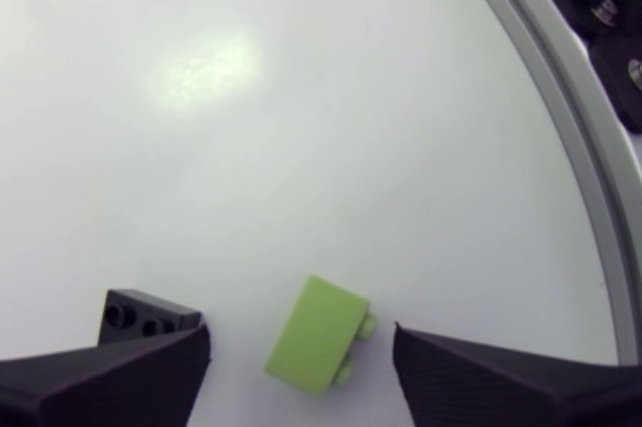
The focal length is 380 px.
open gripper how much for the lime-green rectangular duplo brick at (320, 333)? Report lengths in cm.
1.9 centimetres

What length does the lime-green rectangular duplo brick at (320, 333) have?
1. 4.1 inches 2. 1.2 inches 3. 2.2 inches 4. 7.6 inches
2. 1.2 inches

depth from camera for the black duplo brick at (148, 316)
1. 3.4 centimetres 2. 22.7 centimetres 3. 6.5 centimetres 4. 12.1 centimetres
4. 12.1 centimetres

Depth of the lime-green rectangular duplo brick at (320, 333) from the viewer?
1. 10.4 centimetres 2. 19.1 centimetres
1. 10.4 centimetres

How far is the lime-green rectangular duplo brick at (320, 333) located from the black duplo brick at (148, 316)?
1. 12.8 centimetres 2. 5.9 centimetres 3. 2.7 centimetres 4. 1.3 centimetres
2. 5.9 centimetres

